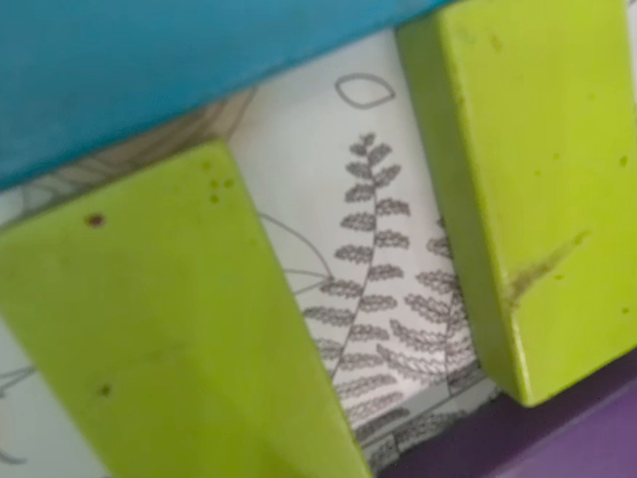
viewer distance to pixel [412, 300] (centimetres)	8.5
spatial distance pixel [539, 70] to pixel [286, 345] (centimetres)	4.9
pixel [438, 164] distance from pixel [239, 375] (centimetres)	4.2
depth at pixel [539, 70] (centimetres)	6.6
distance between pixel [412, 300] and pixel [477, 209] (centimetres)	2.2
